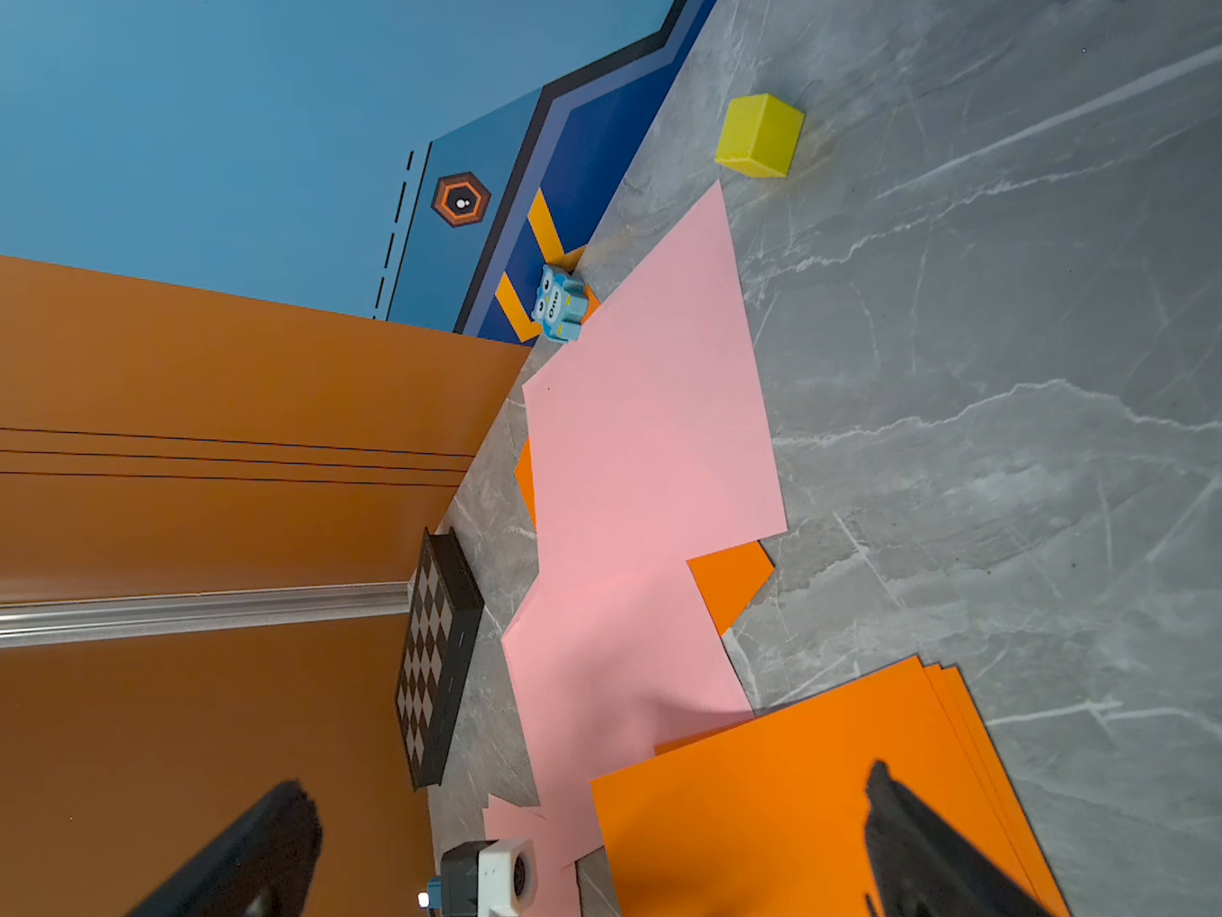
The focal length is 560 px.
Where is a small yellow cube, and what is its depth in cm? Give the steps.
Location: (759, 135)
Edges: (724, 125), (796, 146)
Size in the image = √((796 - 724)² + (146 - 125)²) = 75 px
True size ≈ 3.9 cm
Depth = focal length · true size / size in the image = 560 · 3.9 / 75 = 29.1 cm
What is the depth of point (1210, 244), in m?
0.170
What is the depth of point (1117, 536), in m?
0.187
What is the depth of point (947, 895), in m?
0.074
